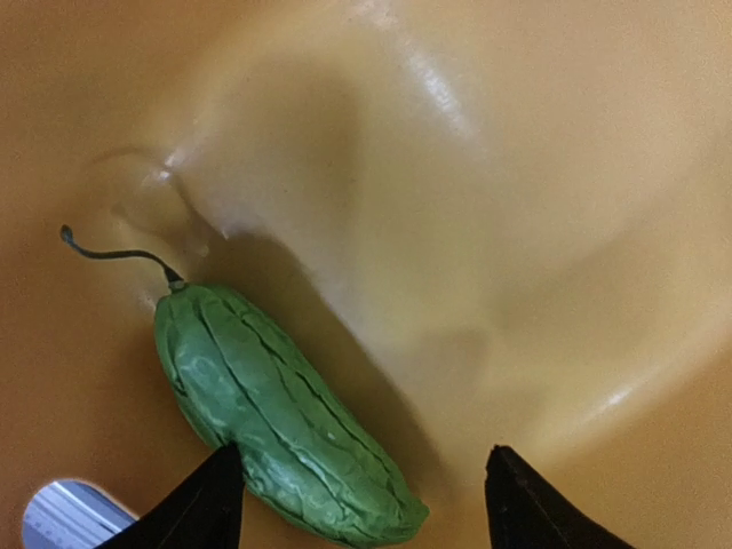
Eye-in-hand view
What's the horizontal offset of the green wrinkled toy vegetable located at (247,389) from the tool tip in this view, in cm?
2.7 centimeters to the left
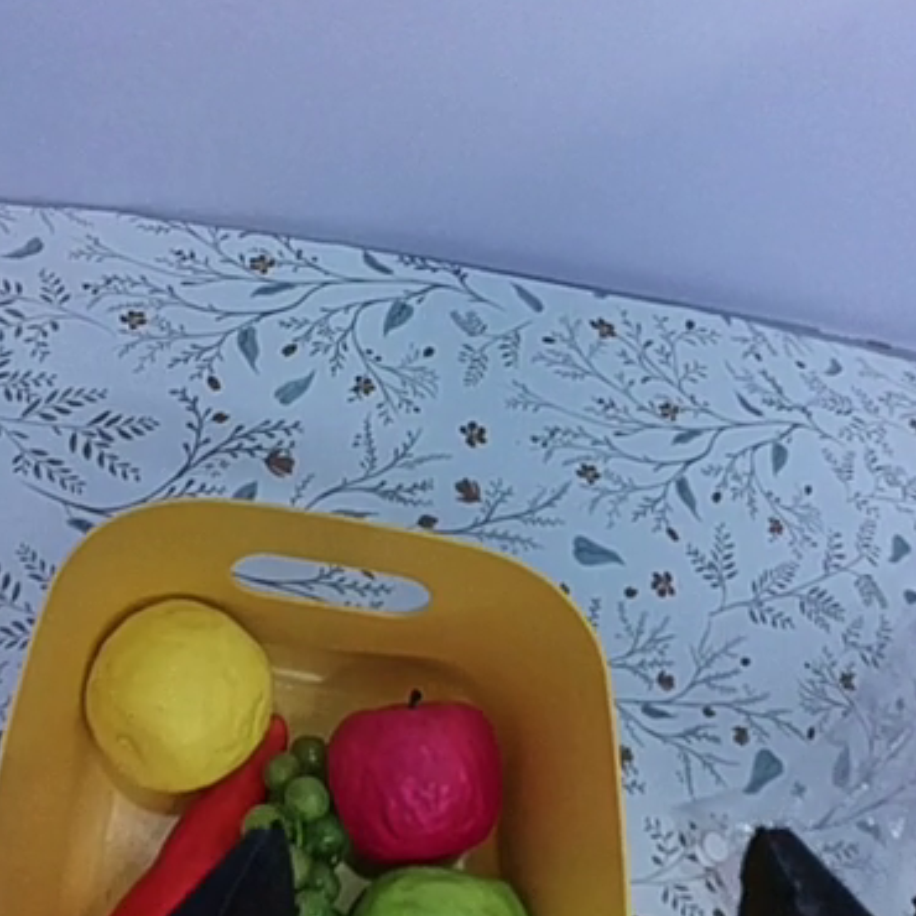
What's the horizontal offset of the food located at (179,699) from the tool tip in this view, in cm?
12.6 centimeters to the left
